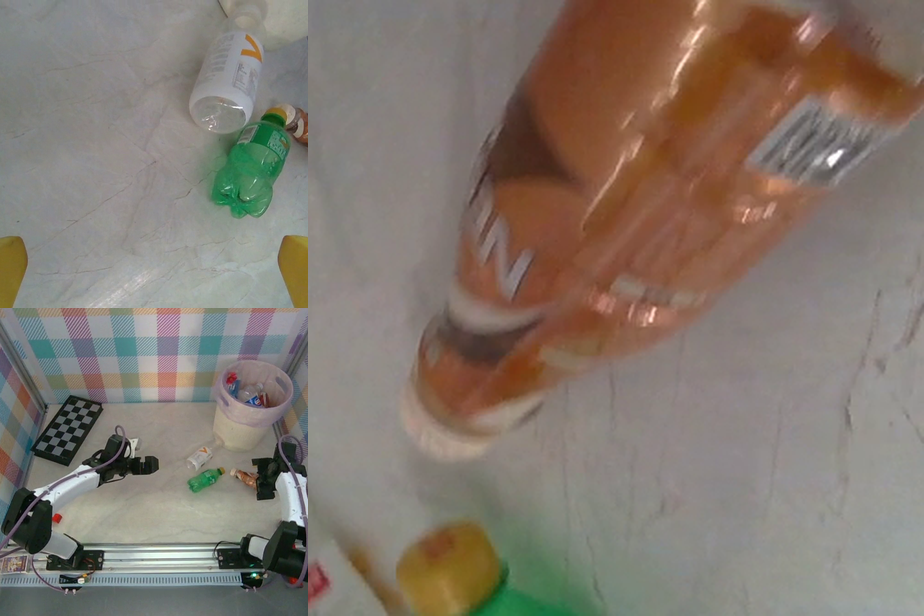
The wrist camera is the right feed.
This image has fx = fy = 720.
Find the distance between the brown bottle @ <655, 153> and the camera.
10.6 centimeters
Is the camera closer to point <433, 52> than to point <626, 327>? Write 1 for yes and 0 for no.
0
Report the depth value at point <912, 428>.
17.8 centimeters
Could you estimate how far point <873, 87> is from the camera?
9.7 centimeters
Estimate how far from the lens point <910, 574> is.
19.5 centimeters
